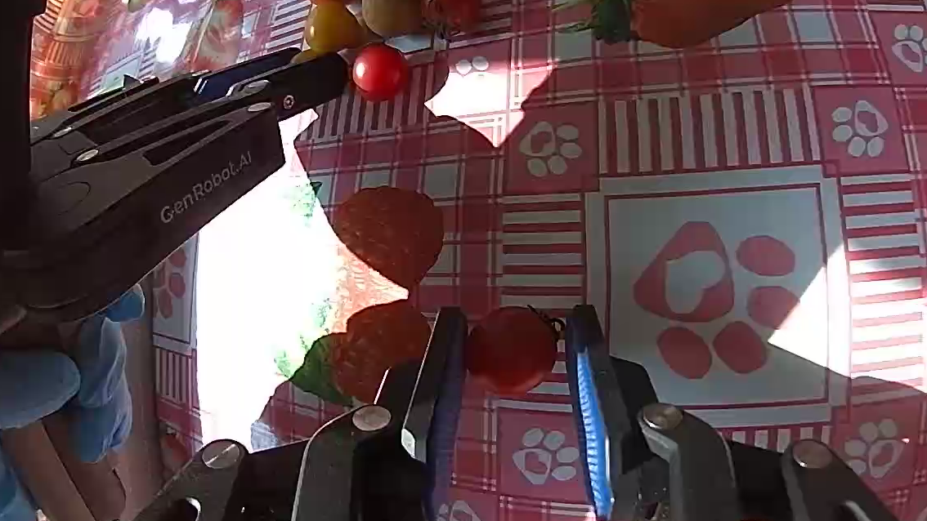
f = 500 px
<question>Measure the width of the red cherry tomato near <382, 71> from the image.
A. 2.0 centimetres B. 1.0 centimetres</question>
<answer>A</answer>
